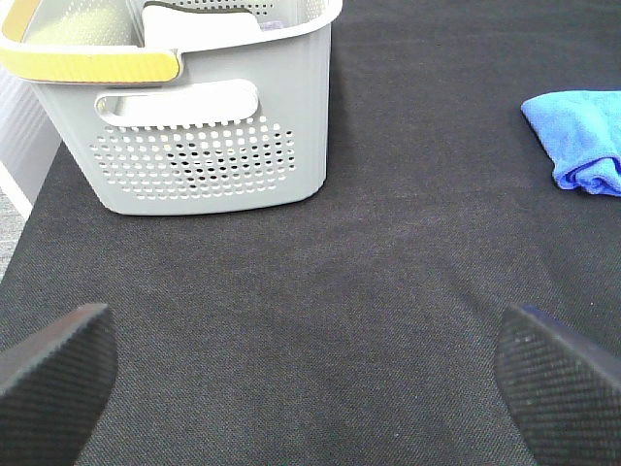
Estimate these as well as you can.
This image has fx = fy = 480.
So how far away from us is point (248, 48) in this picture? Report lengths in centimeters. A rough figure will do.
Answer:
33 cm
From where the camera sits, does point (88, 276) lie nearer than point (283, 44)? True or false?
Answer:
false
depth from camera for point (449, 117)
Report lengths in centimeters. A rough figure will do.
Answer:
55 cm
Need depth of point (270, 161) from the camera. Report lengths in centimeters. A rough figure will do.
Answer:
42 cm
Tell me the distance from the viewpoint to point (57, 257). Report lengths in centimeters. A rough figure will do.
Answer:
45 cm
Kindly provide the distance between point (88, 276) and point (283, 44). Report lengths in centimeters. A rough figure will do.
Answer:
27 cm
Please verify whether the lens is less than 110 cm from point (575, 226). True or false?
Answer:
true
